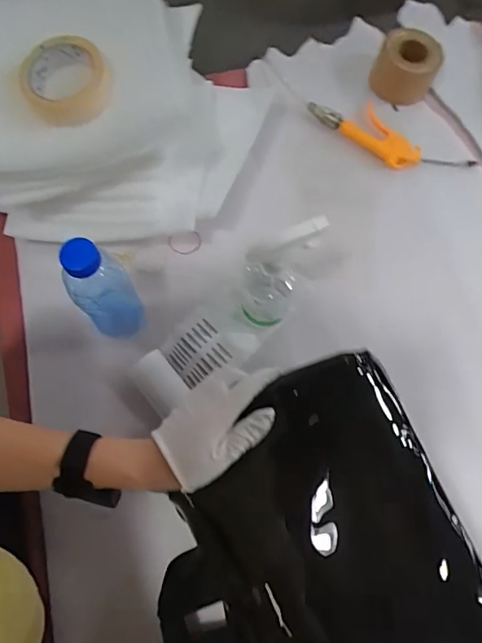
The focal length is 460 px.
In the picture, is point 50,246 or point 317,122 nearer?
point 50,246

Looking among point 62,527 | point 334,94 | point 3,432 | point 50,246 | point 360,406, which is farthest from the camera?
point 334,94

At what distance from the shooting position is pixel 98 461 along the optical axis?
442mm

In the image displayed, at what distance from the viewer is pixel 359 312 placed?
71.2 cm

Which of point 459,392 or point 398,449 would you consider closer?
point 398,449

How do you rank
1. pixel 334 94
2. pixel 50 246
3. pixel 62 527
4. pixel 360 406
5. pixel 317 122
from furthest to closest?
pixel 334 94 > pixel 317 122 > pixel 50 246 > pixel 62 527 > pixel 360 406

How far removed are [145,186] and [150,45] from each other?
0.782 ft

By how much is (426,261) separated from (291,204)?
22.5 centimetres

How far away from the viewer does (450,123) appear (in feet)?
2.657

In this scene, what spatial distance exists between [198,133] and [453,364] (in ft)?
1.676

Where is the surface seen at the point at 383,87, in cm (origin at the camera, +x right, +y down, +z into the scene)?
(26.7, -43.7, 86.4)

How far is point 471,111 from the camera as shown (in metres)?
0.828

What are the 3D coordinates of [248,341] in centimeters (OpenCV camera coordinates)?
(1.2, 3.0, 69.3)

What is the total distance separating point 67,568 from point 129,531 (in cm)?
9.1

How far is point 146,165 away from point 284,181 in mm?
209

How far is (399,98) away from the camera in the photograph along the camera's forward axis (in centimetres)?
87.6

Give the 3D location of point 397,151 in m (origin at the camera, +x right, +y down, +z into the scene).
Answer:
(0.264, -0.286, 0.780)

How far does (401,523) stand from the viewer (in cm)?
56.7

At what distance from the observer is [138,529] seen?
0.620 metres

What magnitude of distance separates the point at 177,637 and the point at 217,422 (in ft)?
0.821

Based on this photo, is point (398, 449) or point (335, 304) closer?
point (398, 449)

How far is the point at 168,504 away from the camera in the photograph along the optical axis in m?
0.622

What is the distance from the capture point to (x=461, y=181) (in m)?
0.771
